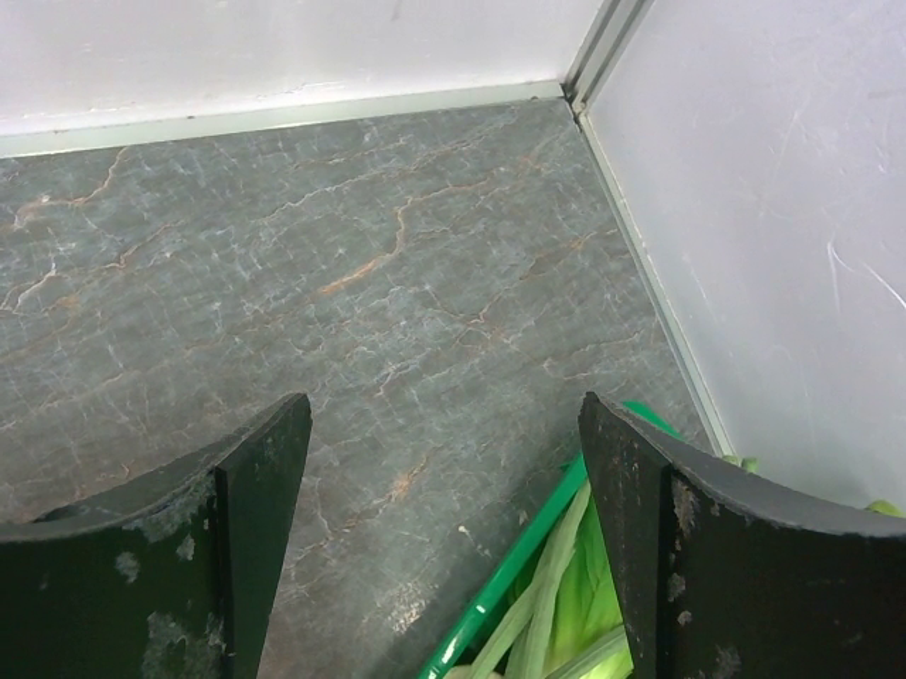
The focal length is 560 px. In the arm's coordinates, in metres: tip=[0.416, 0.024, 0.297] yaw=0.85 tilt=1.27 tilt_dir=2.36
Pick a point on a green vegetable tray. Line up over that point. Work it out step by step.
Green vegetable tray: at (470, 633)
Spot straight below the gripper: (379, 505)
Error right in the image ~ 0.054 m
Error up in the image ~ -0.079 m
Image right, in the arm's axes = (cos(yaw), sin(yaw)) = (cos(0.85), sin(0.85)) = (0.660, 0.751)
Image up, in the arm's axes = (-sin(yaw), cos(yaw)) = (-0.751, 0.660)
Move = error right * image right + error up * image up = 0.054 * (0.660, 0.751) + (-0.079) * (-0.751, 0.660) = (0.095, -0.012) m
Target = tip + move = (0.416, 0.024) + (0.095, -0.012) = (0.511, 0.012) m
Distance to move = sqrt(0.095**2 + (-0.012)**2) = 0.096 m
Lined up before moving (within 0.02 m)? 0.096 >= 0.02, so no
